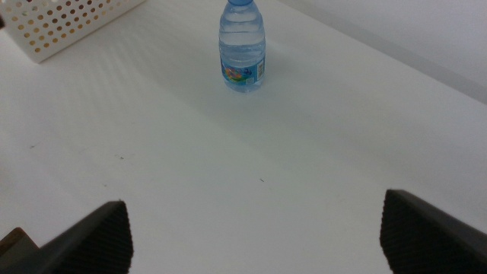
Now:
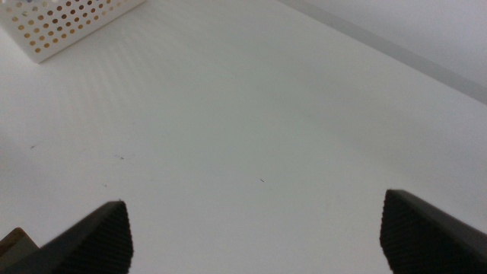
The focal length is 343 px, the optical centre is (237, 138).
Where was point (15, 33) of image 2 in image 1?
[15, 33]
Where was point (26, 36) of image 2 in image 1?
[25, 35]
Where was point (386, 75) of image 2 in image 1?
[386, 75]
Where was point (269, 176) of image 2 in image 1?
[269, 176]
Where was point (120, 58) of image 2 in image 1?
[120, 57]
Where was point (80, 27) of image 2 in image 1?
[80, 26]
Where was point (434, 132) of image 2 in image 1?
[435, 131]
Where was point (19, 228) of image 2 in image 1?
[19, 228]
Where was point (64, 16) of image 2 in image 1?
[64, 16]
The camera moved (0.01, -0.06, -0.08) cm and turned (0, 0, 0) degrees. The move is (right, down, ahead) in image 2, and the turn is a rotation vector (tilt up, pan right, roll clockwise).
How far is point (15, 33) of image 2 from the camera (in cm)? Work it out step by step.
In image 1: (15, 33)
Lens distortion: small
With the camera's turn undone = (15, 33) rotated by (0, 0, 0) degrees = (15, 33)
Parallax in x = 15 - 15 = 0 px, too small to triangulate
Estimated depth: about 51.9 cm
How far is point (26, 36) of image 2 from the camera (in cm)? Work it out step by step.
In image 1: (25, 35)
Lens distortion: small
With the camera's turn undone = (25, 35) rotated by (0, 0, 0) degrees = (25, 35)
Parallax in x = 25 - 26 = -1 px, too small to triangulate
Estimated depth: about 53.5 cm
